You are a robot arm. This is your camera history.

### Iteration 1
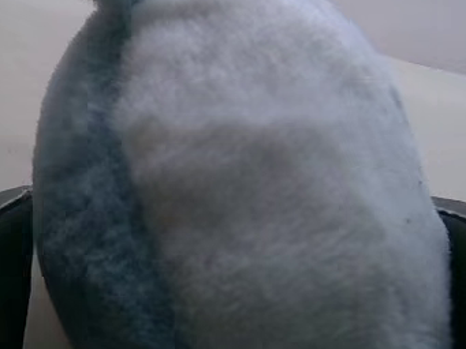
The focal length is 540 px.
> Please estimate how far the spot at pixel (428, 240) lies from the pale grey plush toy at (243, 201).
The 3D distance between the spot at pixel (428, 240) and the pale grey plush toy at (243, 201) comes to 0.026 metres.
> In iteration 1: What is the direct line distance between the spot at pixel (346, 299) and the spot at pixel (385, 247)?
Between the spot at pixel (346, 299) and the spot at pixel (385, 247), the distance is 0.008 metres.

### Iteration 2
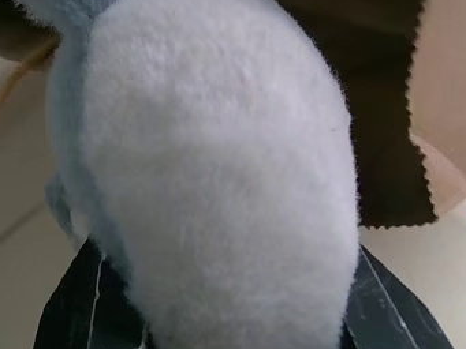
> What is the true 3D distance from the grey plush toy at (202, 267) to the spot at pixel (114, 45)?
The grey plush toy at (202, 267) and the spot at pixel (114, 45) are 0.029 metres apart.
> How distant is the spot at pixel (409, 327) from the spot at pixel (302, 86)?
The distance of the spot at pixel (302, 86) from the spot at pixel (409, 327) is about 0.030 metres.
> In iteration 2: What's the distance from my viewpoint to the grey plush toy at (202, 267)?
From the look of it, the grey plush toy at (202, 267) is 0.058 metres from the camera.
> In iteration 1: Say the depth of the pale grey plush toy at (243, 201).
In camera coordinates, the pale grey plush toy at (243, 201) has a depth of 0.069 metres.
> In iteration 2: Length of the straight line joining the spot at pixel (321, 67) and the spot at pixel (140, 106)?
Measured point to point, the spot at pixel (321, 67) and the spot at pixel (140, 106) are 0.025 metres apart.
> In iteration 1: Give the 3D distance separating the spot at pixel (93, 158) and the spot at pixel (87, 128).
The distance of the spot at pixel (93, 158) from the spot at pixel (87, 128) is about 0.005 metres.
